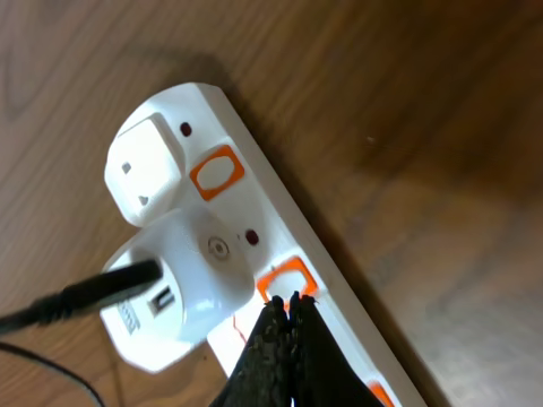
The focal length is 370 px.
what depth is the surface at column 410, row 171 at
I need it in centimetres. I'd say 13.4 cm.
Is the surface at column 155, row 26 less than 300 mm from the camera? Yes
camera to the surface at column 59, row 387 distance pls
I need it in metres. It's 0.306 m away.
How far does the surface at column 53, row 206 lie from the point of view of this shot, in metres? Roughly 0.270 m.
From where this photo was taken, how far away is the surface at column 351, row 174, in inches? Around 5.8 in.
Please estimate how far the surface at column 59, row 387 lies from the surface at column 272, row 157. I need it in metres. Somewhere around 0.285 m.
